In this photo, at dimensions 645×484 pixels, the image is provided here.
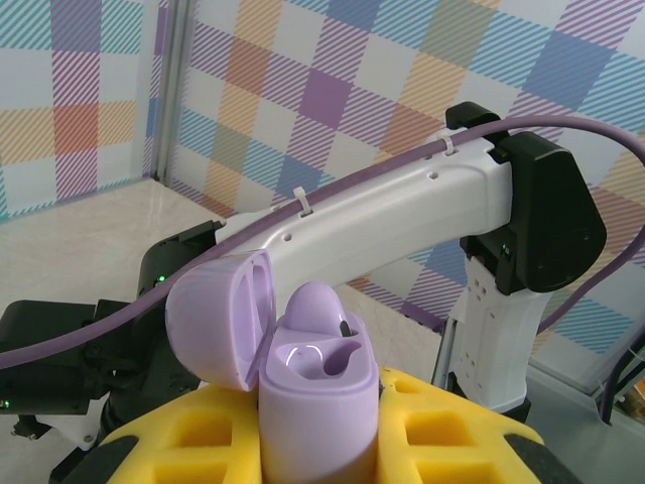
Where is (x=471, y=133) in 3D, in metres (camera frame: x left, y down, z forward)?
(-0.095, -0.067, 0.242)

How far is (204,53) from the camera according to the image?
81.3 cm

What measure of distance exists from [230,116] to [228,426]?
850 millimetres

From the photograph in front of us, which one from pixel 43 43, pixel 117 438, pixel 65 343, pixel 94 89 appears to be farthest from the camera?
pixel 94 89

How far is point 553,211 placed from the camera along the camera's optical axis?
23.5cm

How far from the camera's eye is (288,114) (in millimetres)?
789

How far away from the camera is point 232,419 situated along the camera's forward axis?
66mm

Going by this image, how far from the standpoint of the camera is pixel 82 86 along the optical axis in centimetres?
68.1

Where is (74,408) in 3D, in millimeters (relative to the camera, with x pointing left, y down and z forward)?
(150, 103, 243)

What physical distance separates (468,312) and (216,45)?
0.718 metres

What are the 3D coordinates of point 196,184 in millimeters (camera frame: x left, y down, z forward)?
(288, -142, 945)

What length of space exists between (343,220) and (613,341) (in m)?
0.720

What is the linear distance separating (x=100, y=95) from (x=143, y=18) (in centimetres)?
16.6

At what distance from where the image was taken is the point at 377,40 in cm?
67.4

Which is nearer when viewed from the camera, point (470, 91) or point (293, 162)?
point (470, 91)

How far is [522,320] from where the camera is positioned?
1.086 ft

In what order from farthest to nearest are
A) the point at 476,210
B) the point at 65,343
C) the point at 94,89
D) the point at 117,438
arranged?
the point at 94,89, the point at 476,210, the point at 65,343, the point at 117,438

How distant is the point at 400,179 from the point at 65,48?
0.661m

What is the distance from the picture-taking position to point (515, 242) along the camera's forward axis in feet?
0.864

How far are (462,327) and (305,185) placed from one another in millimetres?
428

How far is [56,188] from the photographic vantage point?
0.725 metres
